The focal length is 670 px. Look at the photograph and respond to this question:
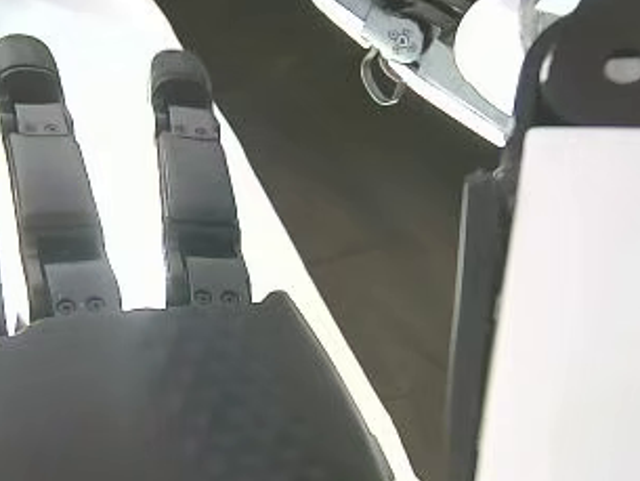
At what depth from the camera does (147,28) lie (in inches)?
16.30

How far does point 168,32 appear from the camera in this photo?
419 millimetres

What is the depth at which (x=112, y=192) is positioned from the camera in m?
0.386

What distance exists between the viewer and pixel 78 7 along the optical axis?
0.397 metres

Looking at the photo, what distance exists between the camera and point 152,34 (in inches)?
16.33

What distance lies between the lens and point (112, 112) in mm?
395

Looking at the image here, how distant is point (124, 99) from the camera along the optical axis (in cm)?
39.9

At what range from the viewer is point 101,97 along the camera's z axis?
39.3 centimetres
